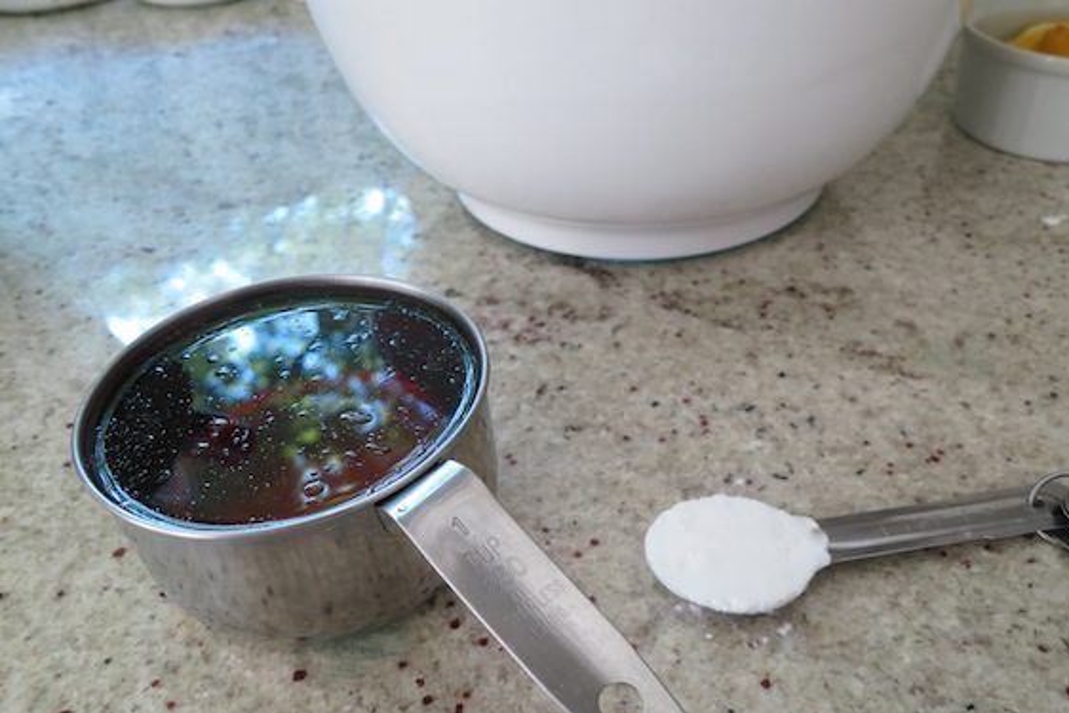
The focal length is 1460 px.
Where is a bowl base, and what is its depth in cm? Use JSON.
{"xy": [638, 234], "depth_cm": 41.2}
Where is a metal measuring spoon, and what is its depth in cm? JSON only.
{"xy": [801, 548], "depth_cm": 31.0}
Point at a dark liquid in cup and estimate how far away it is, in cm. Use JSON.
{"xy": [284, 411], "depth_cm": 29.9}
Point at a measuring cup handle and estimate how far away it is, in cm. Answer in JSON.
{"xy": [541, 616], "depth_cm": 26.1}
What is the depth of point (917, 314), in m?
0.40
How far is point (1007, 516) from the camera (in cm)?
32.2
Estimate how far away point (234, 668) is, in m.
0.30
